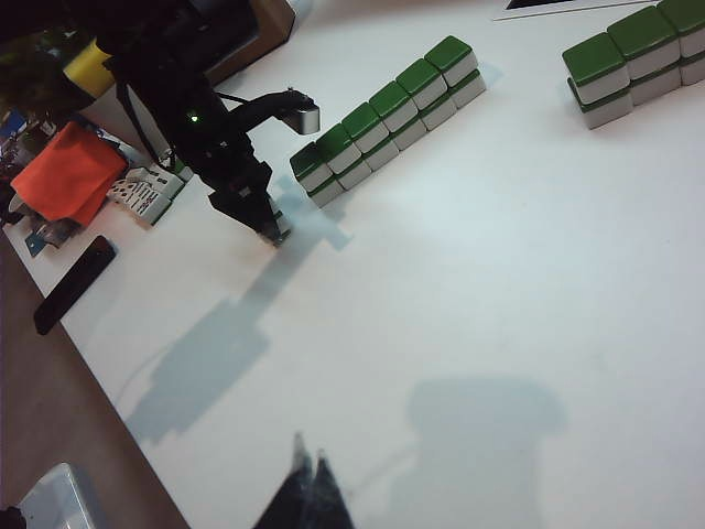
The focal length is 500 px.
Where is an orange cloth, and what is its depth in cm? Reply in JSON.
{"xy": [64, 184], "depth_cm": 84.0}
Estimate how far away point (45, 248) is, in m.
0.94
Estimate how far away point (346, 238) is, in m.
0.46
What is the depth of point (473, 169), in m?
0.42
